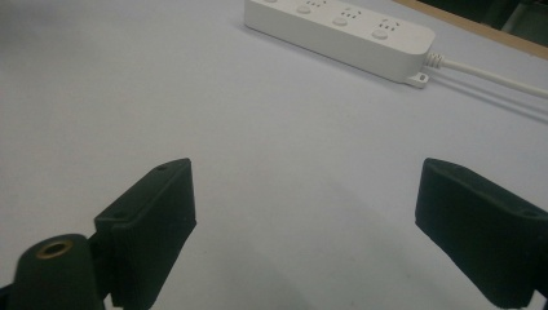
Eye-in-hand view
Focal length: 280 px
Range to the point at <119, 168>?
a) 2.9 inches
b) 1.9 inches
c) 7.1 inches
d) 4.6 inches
c) 7.1 inches
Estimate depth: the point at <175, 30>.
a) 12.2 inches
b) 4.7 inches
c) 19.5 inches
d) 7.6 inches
a) 12.2 inches
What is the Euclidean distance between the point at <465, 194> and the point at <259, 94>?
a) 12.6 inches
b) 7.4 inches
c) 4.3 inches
b) 7.4 inches
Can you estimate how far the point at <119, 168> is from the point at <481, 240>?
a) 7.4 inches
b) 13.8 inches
a) 7.4 inches
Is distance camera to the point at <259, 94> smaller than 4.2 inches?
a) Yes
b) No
b) No
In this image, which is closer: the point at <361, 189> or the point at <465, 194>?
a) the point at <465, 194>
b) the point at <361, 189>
a) the point at <465, 194>
